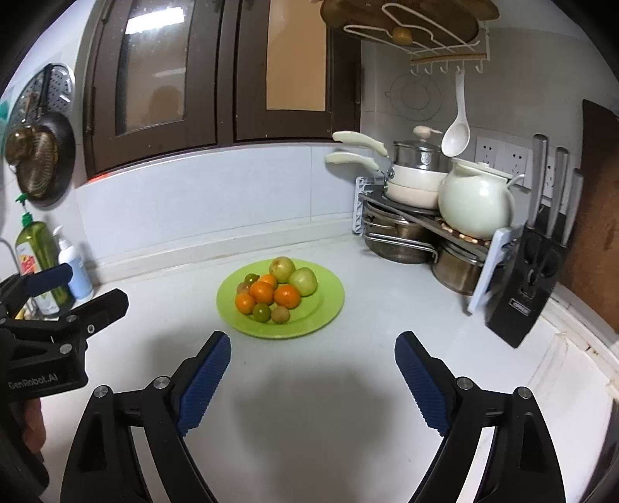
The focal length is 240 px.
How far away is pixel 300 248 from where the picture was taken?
23.38 inches

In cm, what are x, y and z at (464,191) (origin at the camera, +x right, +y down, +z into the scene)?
(25.3, -12.5, 32.4)

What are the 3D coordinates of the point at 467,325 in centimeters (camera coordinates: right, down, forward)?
(27.6, 10.5, 35.2)

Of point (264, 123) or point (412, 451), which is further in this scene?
point (264, 123)

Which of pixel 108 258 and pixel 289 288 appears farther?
pixel 108 258

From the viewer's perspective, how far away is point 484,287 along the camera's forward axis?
324mm

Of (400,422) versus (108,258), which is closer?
(400,422)

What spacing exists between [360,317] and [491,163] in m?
0.478

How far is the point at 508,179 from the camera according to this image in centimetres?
28.2

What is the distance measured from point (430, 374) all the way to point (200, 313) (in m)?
0.384

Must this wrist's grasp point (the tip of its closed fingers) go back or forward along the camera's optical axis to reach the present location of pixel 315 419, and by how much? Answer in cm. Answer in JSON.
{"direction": "forward", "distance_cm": 10.0}

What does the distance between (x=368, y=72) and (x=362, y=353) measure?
0.701m

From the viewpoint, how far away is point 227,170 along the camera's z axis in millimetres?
474

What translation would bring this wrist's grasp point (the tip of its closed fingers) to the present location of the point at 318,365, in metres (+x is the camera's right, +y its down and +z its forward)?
(0.007, 0.094, 0.169)

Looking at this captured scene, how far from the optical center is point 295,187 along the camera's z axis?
56.0 centimetres

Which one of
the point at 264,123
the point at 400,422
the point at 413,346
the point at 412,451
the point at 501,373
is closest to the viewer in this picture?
the point at 413,346

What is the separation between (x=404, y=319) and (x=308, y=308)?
0.534 ft

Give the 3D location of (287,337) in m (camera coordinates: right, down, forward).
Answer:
(-0.037, 0.104, 0.340)

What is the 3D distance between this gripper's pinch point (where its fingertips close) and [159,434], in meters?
0.096

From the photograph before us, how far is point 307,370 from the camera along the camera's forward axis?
291 millimetres

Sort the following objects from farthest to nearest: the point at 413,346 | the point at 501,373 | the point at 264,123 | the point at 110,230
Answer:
the point at 264,123
the point at 110,230
the point at 501,373
the point at 413,346

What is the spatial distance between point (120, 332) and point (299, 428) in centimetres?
34.6

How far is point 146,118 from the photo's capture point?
1.271ft

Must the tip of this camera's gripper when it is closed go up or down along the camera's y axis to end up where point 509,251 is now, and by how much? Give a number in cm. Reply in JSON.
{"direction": "up", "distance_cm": 6.3}

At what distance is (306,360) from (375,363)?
0.309 ft

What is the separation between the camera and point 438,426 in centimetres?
6.3

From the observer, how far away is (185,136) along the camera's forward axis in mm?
445
